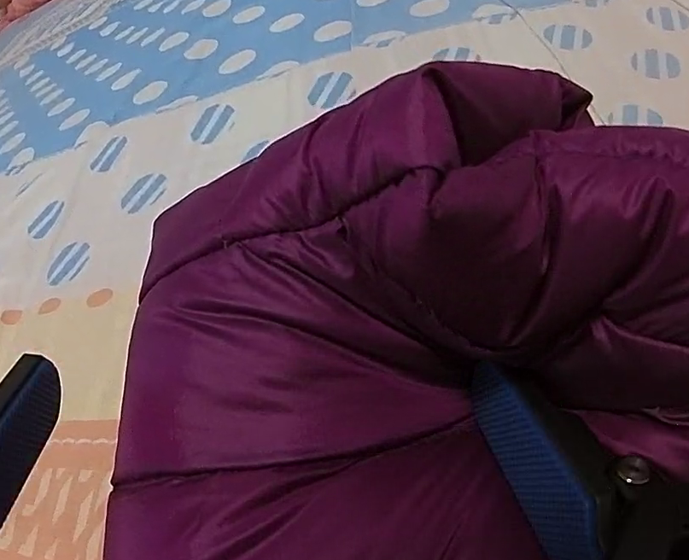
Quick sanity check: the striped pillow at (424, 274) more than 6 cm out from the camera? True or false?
No striped pillow in this image
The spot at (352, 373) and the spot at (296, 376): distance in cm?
1.1 cm
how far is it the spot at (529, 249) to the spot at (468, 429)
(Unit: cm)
3.8 cm
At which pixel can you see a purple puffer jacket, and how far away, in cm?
(472, 347), 10.0 cm
